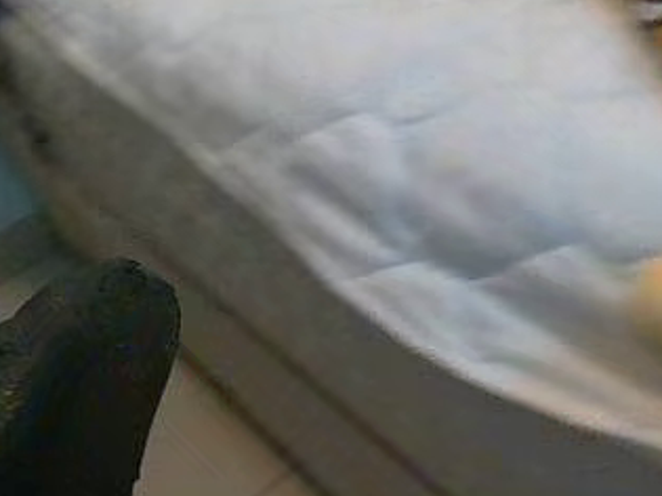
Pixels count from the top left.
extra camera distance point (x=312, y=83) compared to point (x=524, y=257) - 153 mm
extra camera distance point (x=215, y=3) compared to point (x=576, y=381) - 317 mm
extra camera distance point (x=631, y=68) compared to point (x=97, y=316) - 374 mm
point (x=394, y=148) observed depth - 522 mm
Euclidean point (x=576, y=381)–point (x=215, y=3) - 469 mm
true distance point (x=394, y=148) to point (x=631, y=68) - 146 mm
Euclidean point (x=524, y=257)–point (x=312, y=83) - 224 mm
